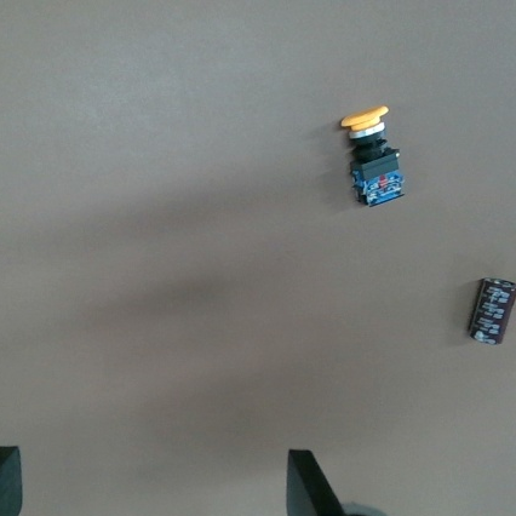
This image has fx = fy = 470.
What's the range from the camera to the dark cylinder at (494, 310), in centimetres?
46 cm
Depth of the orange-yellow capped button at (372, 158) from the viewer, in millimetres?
408 mm
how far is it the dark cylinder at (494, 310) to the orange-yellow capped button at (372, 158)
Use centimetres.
20 cm
